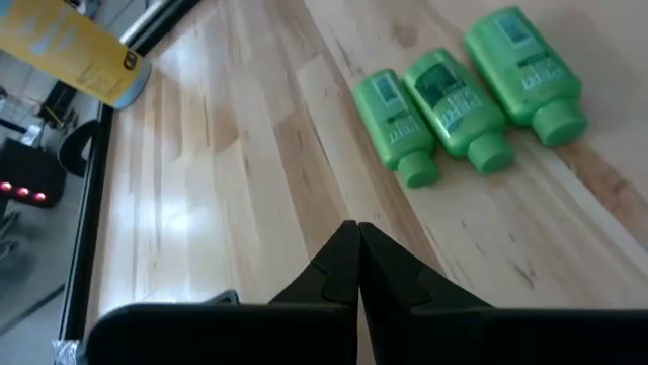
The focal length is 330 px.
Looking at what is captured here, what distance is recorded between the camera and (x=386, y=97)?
23.7cm

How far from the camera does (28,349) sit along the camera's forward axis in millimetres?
2270

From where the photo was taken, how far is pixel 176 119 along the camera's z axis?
0.458m

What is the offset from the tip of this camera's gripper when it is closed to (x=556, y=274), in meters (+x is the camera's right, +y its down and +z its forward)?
(0.107, 0.026, 0.056)

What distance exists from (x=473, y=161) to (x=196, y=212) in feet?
0.914

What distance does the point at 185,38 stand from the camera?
0.556 metres

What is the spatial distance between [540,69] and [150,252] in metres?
0.396

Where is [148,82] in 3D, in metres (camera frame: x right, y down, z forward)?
(-0.313, -0.181, 0.572)

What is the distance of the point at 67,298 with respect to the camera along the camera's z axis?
403 mm

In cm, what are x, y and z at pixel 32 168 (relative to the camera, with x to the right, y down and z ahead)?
(-263.6, -15.2, 291.5)

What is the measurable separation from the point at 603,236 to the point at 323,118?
216mm

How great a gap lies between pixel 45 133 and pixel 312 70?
4.420 metres

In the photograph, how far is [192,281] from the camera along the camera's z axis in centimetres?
31.2

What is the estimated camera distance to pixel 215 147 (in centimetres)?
37.9

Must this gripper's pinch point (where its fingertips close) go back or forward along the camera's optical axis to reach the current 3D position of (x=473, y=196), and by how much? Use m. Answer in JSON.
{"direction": "forward", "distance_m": 0.093}

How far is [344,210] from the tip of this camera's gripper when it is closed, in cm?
14.0

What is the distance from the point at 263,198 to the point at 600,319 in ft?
0.927

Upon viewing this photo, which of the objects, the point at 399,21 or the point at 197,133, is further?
the point at 197,133

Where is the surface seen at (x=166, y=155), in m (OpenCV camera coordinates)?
(-0.213, -0.040, 0.435)

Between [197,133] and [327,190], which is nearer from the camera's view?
[327,190]

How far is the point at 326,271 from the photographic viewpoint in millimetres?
70

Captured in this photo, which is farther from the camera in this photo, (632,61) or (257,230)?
(257,230)

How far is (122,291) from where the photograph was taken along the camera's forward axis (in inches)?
14.64

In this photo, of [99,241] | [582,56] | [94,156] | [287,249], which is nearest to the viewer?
[582,56]

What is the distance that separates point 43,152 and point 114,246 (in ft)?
11.759

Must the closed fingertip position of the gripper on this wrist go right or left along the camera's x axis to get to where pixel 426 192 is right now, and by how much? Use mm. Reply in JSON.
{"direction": "right", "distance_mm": 57}

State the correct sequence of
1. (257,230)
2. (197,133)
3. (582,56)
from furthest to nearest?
(197,133), (257,230), (582,56)
